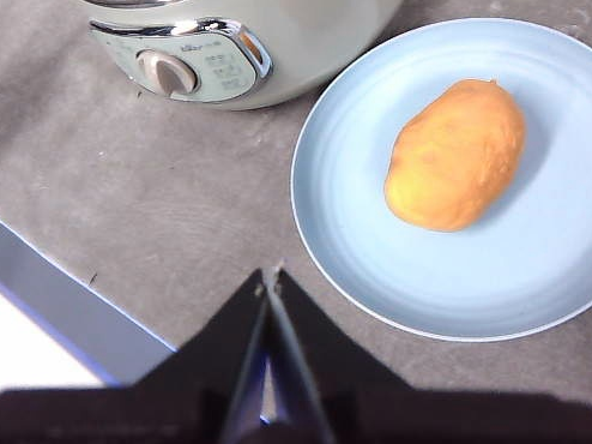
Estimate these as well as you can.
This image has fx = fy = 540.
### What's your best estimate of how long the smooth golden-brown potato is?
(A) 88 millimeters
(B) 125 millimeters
A

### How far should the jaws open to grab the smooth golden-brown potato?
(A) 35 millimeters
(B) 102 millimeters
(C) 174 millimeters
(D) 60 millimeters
D

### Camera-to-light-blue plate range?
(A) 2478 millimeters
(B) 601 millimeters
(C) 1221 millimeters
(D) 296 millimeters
D

